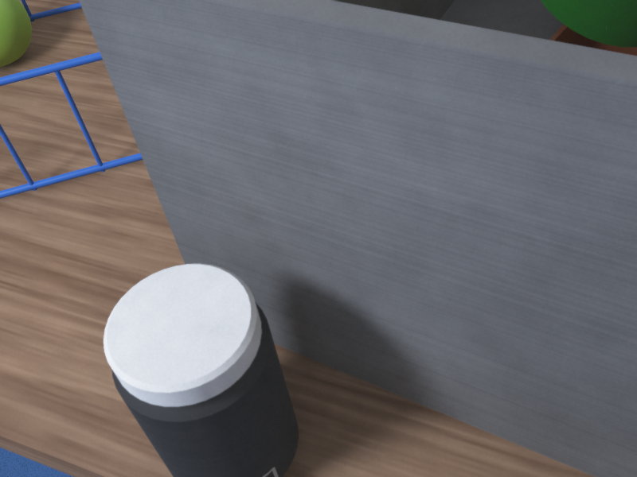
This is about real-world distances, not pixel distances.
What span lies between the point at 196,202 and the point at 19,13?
383 mm

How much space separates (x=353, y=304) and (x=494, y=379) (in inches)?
2.81

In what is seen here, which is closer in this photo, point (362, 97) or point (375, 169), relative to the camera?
point (362, 97)

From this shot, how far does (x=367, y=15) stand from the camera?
220mm

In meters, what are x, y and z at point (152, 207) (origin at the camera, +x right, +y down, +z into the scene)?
(-0.116, -0.021, 0.496)

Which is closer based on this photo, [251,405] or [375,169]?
[375,169]

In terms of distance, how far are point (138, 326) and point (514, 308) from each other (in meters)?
0.149

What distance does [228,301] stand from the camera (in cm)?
29.1

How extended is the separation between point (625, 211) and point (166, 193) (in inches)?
8.32

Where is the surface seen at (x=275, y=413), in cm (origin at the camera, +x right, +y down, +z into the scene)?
(-1.9, 7.8, 31.6)

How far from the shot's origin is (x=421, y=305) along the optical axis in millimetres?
306

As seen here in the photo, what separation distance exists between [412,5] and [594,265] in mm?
354

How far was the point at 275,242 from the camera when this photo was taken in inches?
12.93

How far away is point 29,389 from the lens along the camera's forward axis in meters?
0.408

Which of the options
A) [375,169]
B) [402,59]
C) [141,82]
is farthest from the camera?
[141,82]

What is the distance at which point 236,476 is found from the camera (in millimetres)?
322

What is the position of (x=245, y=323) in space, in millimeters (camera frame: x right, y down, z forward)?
(-29, 34, 283)

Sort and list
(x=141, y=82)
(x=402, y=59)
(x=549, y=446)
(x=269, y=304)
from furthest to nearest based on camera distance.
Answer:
(x=269, y=304) → (x=549, y=446) → (x=141, y=82) → (x=402, y=59)

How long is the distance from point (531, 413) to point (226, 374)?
0.474ft

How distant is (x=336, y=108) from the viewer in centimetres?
24.5

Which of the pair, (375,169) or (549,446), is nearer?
(375,169)

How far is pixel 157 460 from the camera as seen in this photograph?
37.0 centimetres

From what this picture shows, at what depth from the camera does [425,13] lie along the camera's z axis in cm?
56.7
